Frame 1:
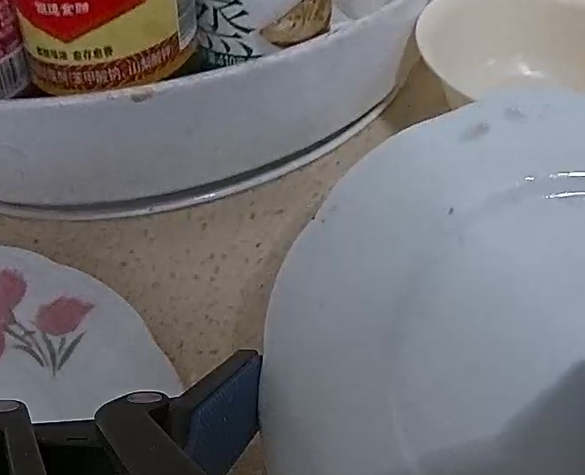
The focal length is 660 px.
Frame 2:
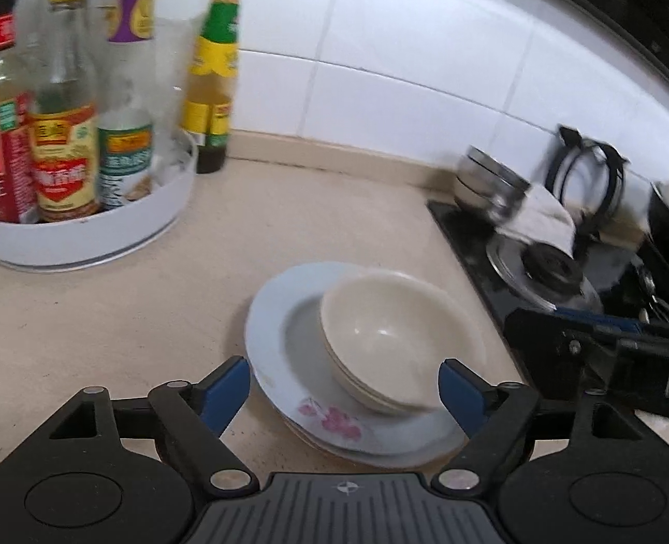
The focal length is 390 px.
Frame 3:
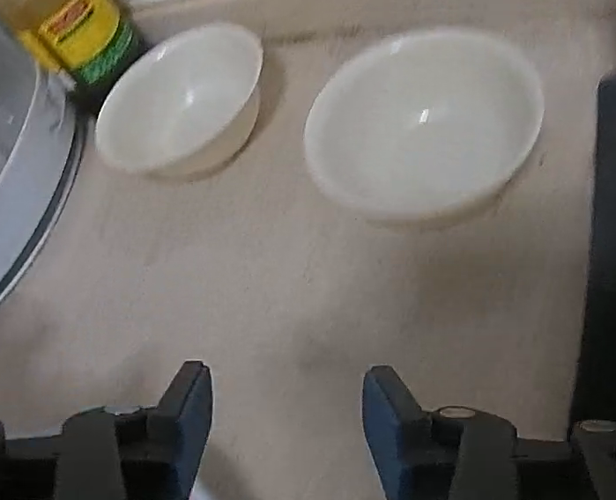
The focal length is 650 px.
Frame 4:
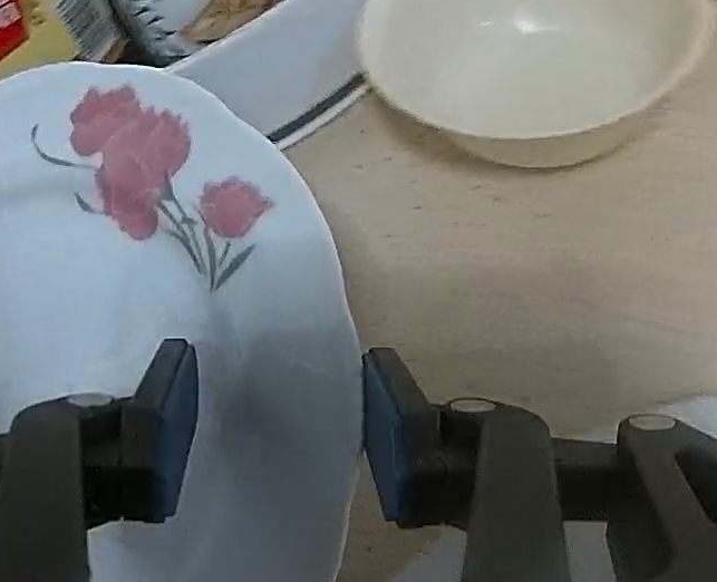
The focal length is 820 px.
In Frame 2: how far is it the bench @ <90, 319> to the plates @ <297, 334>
A straight line from the bench @ <90, 319> to the plates @ <297, 334> would be 6.9 inches long.
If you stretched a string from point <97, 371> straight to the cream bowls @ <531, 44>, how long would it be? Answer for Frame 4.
A string stretched from point <97, 371> to the cream bowls @ <531, 44> would measure 7.9 inches.
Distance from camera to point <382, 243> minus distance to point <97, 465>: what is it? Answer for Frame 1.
How much farther point <382, 243> is than point <97, 465> from the camera: 2.5 inches.
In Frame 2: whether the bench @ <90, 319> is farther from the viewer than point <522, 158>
Nope.
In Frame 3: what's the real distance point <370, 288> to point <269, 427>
The vector from point <370, 288> to point <269, 427> has a length of 3.2 inches.
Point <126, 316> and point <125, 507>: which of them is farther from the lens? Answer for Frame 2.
Measured from the camera, the farther of point <126, 316> and point <125, 507> is point <126, 316>.
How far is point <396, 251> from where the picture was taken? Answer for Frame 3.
Point <396, 251> is at a depth of 12.5 inches.
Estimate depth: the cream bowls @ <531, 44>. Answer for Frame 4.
Looking through the camera, the cream bowls @ <531, 44> is about 11.5 inches away.
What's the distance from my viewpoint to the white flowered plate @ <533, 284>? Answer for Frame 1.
The range from the camera to the white flowered plate @ <533, 284> is 6.1 inches.
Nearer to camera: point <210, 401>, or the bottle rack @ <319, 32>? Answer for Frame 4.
Weighing point <210, 401> against the bottle rack @ <319, 32> for camera distance, the nearer is point <210, 401>.
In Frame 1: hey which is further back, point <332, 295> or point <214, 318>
Comparing point <214, 318> and point <332, 295>, the more distant object is point <214, 318>.
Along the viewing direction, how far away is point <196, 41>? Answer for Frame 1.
The z-distance from the camera to point <196, 41> is 9.0 inches.
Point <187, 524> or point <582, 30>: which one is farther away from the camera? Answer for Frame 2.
In terms of distance to the camera, between point <187, 524> and point <582, 30> the larger belongs to point <582, 30>.
